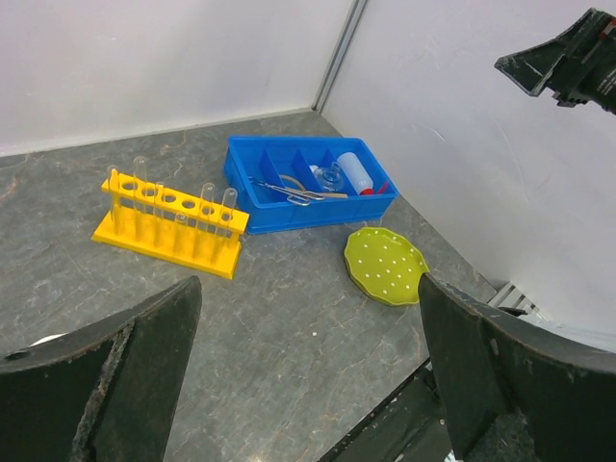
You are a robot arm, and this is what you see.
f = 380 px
[request] Give me the direct distance from the yellow rack at x=164, y=237 to the spot at x=519, y=39. (Unit: millimetres)
[reply] 773 millimeters
[request] From this vantage point, how far off is the spot at x=159, y=15? (Unit: millimetres)
[reply] 674 millimeters
[request] Which has more distance from the camera: the spot at x=89, y=236 or the spot at x=519, y=39?
[reply] the spot at x=519, y=39
[request] Please report the distance between the lens and the yellow rack at x=164, y=237. (Unit: millimetres)
[reply] 644 millimeters
